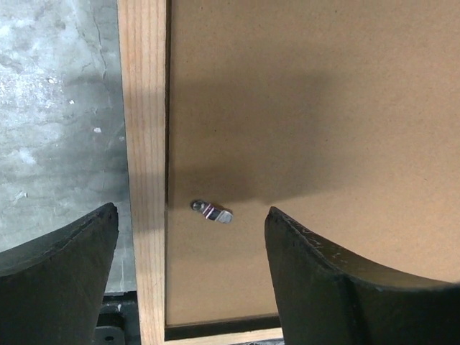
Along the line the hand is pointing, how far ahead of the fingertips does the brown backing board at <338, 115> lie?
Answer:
1.2 inches more.
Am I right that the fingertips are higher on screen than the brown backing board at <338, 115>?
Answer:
No.
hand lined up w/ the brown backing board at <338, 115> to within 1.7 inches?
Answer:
no
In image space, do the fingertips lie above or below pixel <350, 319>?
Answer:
In the picture, the fingertips are above pixel <350, 319>.
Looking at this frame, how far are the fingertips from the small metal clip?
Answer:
0.6 inches.
